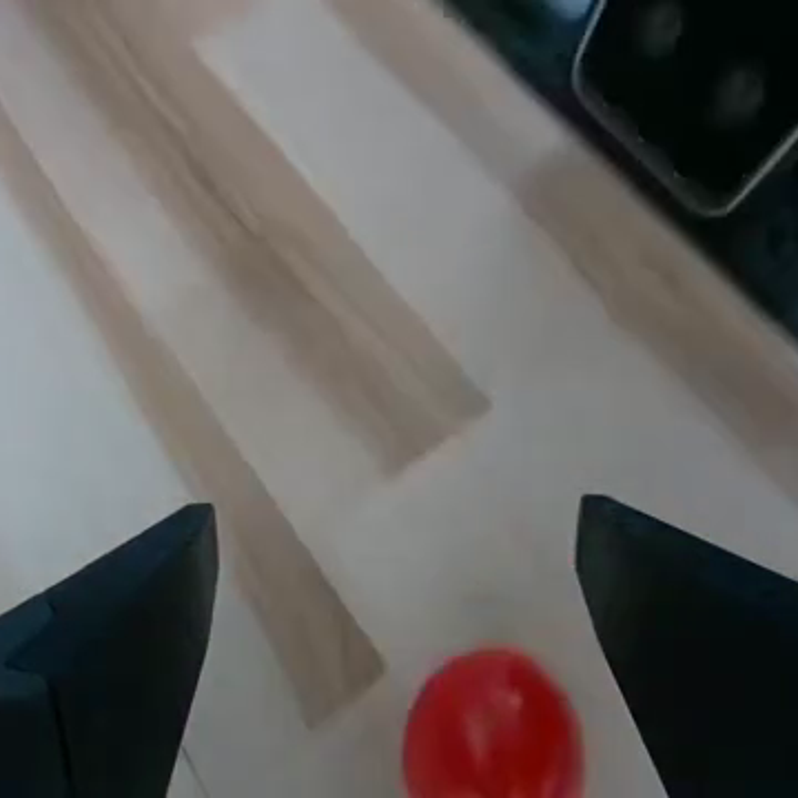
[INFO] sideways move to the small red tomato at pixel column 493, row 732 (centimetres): right: 1.3
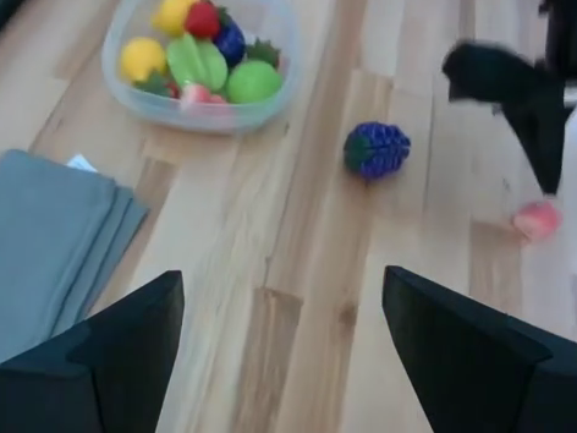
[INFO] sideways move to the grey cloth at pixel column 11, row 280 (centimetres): left: 18.1
